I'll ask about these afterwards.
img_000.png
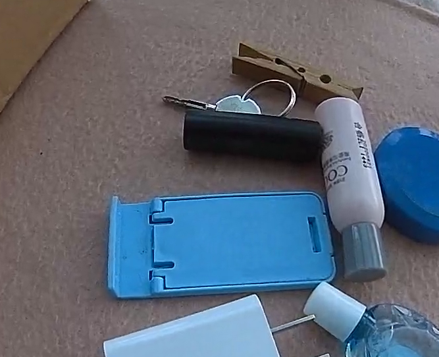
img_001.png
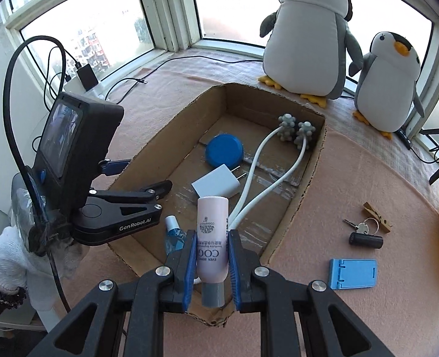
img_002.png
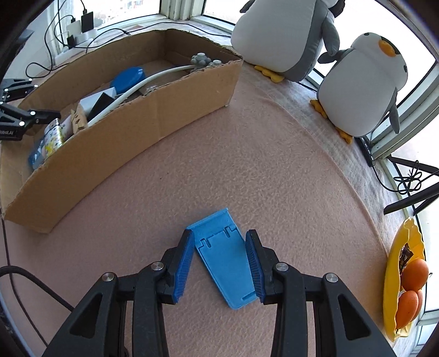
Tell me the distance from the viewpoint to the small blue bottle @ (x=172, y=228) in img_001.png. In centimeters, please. 19.2
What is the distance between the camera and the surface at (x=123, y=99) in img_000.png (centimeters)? 18.0
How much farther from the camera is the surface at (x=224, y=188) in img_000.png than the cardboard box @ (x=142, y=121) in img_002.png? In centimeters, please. 4.7
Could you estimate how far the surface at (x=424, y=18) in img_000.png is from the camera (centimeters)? 23.2
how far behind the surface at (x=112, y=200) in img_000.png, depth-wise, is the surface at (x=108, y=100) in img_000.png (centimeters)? 3.9
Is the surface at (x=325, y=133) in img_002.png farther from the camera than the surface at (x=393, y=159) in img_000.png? yes
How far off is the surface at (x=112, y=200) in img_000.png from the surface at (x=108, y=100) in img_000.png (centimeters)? 6.0
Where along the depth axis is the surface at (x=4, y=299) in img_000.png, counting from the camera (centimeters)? 12.9
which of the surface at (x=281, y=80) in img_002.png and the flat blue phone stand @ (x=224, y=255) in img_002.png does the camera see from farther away surface at (x=281, y=80) in img_002.png
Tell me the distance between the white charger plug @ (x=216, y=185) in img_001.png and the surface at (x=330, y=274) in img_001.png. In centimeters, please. 16.9
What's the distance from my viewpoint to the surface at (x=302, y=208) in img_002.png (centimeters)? 15.7
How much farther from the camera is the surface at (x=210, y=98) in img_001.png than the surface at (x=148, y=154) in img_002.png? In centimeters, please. 11.6
